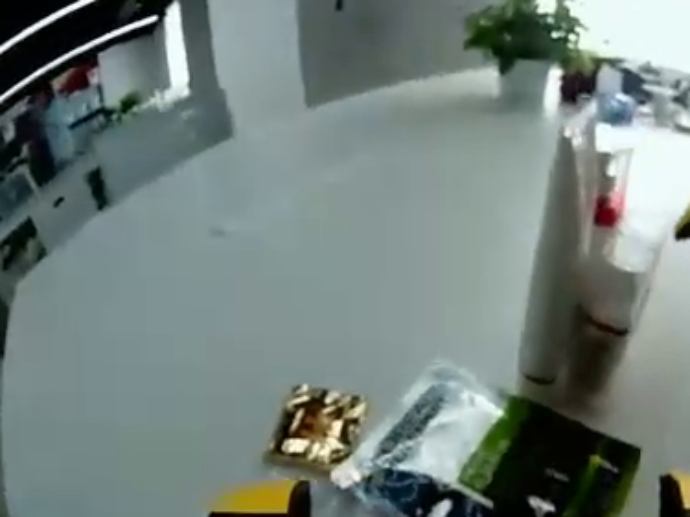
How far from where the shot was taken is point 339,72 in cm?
296.8

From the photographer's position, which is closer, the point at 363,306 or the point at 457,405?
the point at 457,405

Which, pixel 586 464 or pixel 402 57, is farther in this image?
pixel 402 57

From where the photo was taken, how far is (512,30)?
2.754 feet

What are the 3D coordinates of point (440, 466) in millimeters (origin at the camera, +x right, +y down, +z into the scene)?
(51, 122, 202)

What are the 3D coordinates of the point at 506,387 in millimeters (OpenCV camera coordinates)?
(107, 87, 237)

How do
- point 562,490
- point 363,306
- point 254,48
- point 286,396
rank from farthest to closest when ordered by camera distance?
point 254,48 → point 363,306 → point 286,396 → point 562,490

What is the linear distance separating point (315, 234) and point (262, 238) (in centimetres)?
7.5

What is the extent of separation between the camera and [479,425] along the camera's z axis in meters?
0.216

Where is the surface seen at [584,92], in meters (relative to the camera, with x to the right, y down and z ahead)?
(0.560, -0.450, 0.794)

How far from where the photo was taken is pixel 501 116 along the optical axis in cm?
80.1

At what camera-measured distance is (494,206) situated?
1.453 ft

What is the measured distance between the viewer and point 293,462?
230mm

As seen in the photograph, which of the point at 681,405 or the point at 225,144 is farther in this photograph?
the point at 225,144

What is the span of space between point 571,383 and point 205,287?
381 millimetres

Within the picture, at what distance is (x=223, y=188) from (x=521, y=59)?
2.512ft

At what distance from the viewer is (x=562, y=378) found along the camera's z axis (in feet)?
0.633

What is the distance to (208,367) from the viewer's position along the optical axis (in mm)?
324

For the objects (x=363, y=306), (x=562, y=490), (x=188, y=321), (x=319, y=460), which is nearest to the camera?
(x=562, y=490)

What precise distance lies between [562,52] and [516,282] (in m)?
0.857

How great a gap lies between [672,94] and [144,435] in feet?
4.883

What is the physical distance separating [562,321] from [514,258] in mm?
193

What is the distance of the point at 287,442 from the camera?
24.4 cm
